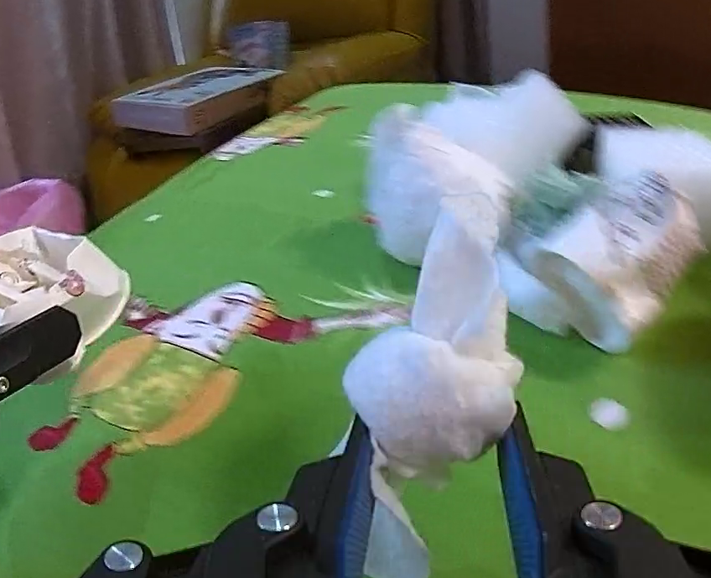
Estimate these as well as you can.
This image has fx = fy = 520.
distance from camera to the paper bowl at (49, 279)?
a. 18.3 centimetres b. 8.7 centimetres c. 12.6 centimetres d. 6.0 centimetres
a
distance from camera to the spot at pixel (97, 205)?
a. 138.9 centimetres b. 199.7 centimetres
a
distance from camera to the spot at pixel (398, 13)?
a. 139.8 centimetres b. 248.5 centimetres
a
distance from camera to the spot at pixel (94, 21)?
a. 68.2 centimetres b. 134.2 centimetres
b
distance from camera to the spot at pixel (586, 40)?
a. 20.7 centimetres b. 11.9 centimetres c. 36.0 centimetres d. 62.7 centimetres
d
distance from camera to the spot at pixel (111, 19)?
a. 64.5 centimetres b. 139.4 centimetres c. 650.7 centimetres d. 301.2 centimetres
b
